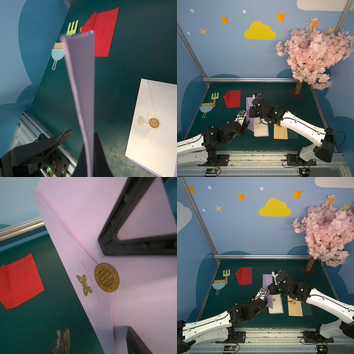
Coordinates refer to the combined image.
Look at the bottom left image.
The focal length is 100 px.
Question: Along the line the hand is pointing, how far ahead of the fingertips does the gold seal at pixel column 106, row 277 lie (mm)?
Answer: The gold seal at pixel column 106, row 277 is 19 millimeters ahead.

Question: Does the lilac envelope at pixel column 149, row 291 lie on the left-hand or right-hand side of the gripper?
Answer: Hmm, right.

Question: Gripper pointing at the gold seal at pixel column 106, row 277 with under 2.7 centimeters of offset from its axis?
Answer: no

